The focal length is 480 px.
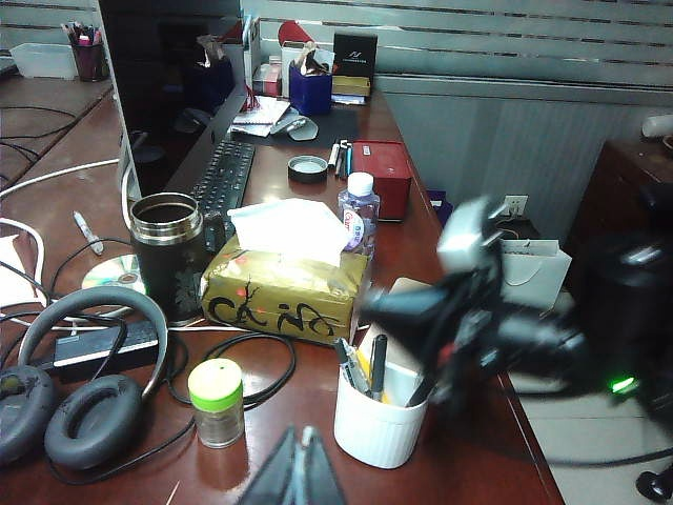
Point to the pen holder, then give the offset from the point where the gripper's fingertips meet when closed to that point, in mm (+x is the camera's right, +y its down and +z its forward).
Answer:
(382, 420), offset (43, 114, 343)

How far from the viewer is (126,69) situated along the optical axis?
21.02 inches

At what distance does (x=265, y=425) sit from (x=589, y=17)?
5.209 feet

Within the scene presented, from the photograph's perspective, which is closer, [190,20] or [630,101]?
[190,20]

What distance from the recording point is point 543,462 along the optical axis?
19.76 inches

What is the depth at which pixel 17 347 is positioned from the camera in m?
0.575

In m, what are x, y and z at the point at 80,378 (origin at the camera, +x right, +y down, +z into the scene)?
(-0.298, 0.140, 0.540)

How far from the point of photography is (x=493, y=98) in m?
1.583

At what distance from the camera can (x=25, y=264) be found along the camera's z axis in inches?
28.17

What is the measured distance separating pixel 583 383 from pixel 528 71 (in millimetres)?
1477

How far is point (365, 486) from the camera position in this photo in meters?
0.467

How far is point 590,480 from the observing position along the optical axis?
130.8 centimetres

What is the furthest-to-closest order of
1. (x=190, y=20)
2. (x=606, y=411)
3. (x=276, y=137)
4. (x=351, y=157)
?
(x=606, y=411) → (x=276, y=137) → (x=351, y=157) → (x=190, y=20)

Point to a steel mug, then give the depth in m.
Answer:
[168, 251], 0.561 m

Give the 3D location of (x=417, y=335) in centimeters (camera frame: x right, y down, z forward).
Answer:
(5.7, 6.4, 37.4)

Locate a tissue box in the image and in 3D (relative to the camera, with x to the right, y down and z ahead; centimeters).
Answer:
(284, 288), at (-7.3, 4.2, 56.9)

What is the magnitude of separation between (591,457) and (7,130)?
5.712 feet

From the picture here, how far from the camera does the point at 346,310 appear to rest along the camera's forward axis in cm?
56.6

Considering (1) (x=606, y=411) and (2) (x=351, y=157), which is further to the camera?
(1) (x=606, y=411)

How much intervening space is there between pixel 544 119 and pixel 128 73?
4.784ft
